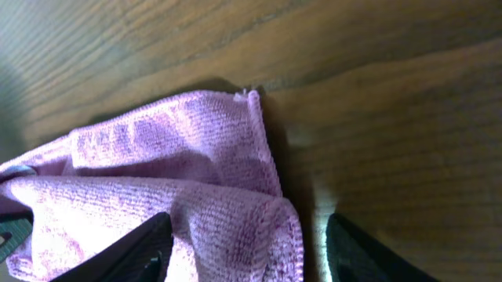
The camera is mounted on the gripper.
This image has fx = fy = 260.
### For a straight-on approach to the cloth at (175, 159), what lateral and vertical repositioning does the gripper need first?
Move the gripper 38 mm left and 8 mm up.

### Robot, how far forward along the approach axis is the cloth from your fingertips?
Roughly 43 mm ahead of the tips.

